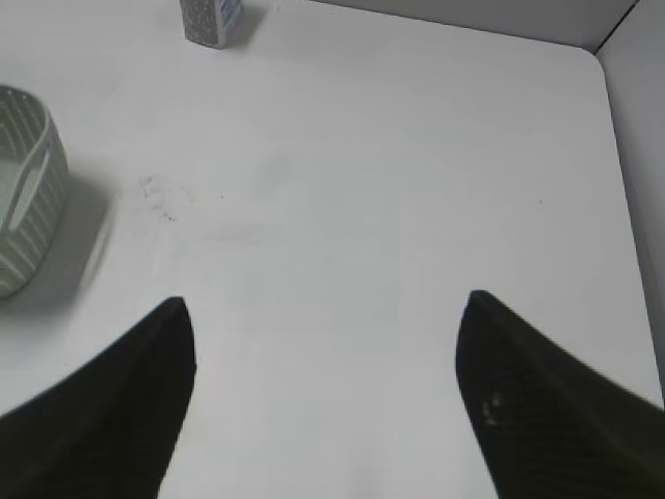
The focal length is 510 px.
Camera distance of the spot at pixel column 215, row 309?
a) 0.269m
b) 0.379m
b)
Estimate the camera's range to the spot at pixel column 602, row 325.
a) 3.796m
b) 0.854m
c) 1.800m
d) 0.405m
d)
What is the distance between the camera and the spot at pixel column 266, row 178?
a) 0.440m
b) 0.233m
a)
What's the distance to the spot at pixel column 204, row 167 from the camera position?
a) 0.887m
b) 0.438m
b)
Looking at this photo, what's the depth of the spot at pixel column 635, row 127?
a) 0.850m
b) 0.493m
b)
